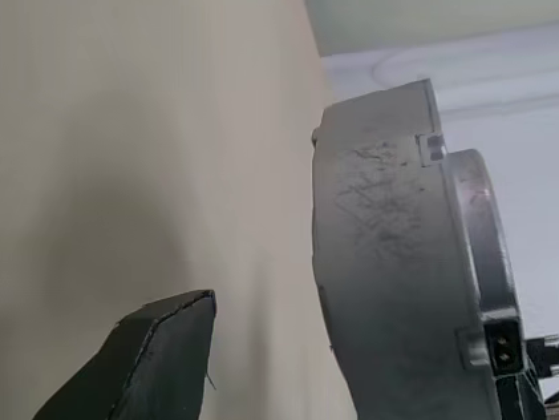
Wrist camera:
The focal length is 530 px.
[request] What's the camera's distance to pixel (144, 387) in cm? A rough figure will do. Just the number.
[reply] 7
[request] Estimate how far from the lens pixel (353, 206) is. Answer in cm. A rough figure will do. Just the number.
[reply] 10
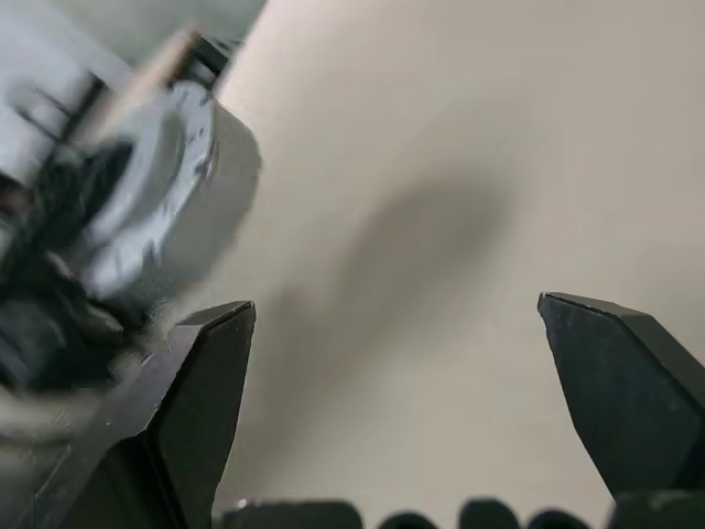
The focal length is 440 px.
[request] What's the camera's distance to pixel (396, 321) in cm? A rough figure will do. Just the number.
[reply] 21
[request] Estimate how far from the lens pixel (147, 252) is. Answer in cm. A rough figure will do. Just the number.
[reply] 15
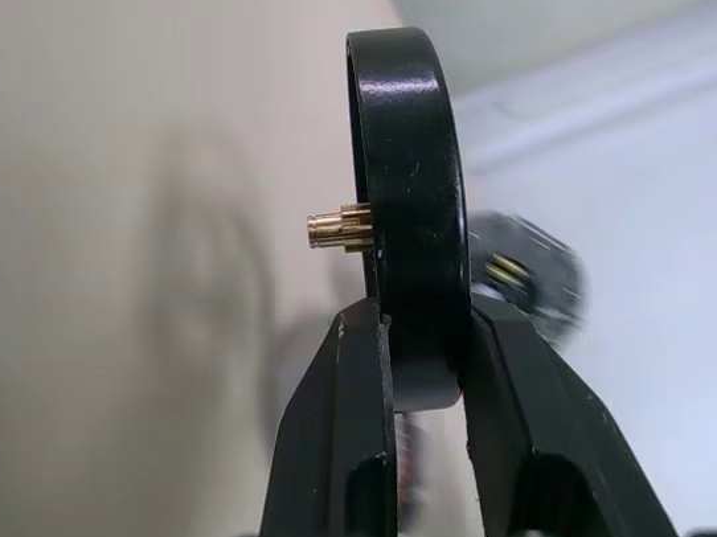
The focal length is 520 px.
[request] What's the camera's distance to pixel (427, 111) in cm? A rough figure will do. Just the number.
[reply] 9
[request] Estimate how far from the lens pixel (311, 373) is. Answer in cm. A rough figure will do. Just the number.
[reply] 8
